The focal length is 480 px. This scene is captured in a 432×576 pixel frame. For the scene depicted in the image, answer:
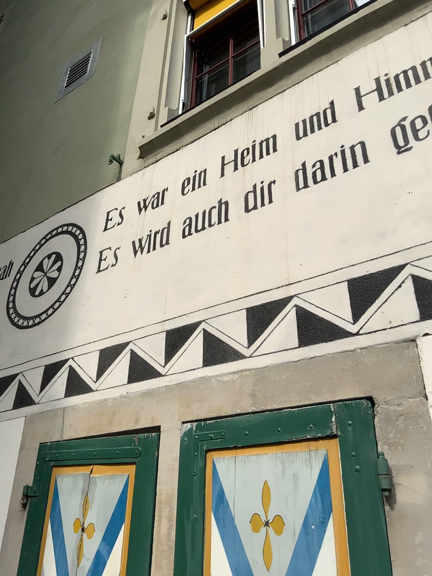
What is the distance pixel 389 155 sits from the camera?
5.66 feet

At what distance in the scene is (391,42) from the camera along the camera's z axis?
1956mm

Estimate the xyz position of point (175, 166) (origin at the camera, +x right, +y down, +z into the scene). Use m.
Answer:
(-0.21, -0.61, 2.52)

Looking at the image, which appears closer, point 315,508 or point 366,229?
point 315,508

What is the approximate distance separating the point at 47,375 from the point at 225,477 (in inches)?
46.5

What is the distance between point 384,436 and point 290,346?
1.41ft

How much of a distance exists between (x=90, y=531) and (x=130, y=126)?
86.8 inches

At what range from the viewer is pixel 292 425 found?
154 centimetres

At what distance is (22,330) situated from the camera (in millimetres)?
2699

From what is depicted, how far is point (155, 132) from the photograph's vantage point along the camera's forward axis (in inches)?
107

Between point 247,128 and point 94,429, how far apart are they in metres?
1.53

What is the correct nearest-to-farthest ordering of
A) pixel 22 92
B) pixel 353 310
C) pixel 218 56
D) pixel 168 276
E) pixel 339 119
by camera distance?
pixel 353 310, pixel 339 119, pixel 168 276, pixel 218 56, pixel 22 92

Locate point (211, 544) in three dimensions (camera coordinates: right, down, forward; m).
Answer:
(-0.01, 0.83, 1.53)

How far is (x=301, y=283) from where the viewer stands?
1734 millimetres

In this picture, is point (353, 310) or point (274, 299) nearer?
point (353, 310)

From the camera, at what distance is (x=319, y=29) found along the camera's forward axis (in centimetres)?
251

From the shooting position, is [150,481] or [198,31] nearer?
[150,481]

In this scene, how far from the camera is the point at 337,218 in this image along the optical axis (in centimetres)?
175

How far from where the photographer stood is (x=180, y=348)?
6.39 feet

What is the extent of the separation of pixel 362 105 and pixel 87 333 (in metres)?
1.59

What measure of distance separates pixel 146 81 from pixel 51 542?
260 cm

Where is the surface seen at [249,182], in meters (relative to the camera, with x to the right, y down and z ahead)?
(0.15, -0.44, 2.11)

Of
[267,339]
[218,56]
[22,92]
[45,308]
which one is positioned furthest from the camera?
[22,92]
